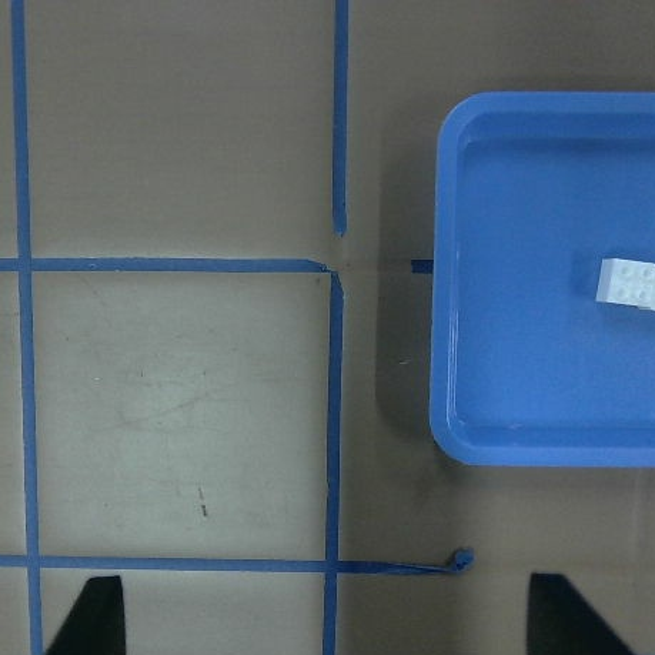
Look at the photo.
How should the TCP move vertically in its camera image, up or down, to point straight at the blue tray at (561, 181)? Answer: Up
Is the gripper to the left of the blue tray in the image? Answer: Yes
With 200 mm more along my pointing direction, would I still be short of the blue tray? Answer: Yes
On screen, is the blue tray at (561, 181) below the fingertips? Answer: No
